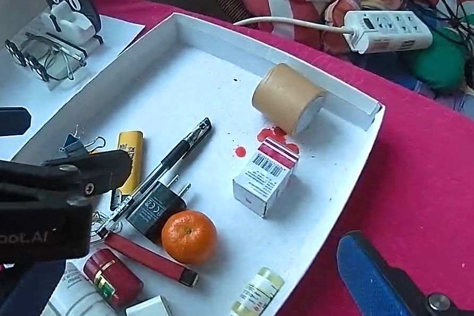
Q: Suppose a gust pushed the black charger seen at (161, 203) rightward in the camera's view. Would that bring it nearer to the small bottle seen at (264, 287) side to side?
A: yes
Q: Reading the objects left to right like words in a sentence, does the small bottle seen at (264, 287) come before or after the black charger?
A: after
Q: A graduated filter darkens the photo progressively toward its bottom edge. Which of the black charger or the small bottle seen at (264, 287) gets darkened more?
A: the small bottle
